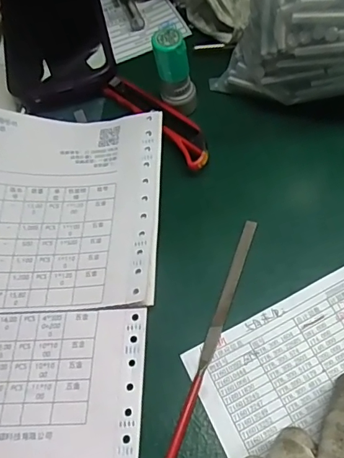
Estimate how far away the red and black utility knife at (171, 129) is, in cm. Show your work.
Opposite edges: (113, 77), (208, 159)
True span across the view: about 8.9 cm
Span in the image = sqrt((208 - 113)^2 + (159 - 77)^2) = 125 px
Focal length: about 460 px
Distance = focal length * true span / span in the image = 460 * 8.9 / 125 = 32.8 cm
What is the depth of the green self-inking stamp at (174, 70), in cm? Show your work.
Opposite edges: (164, 27), (185, 115)
True span across the view: about 6.2 cm
Span in the image = sqrt((185 - 164)^2 + (115 - 27)^2) = 90 px
Distance = focal length * true span / span in the image = 460 * 6.2 / 90 = 31.7 cm
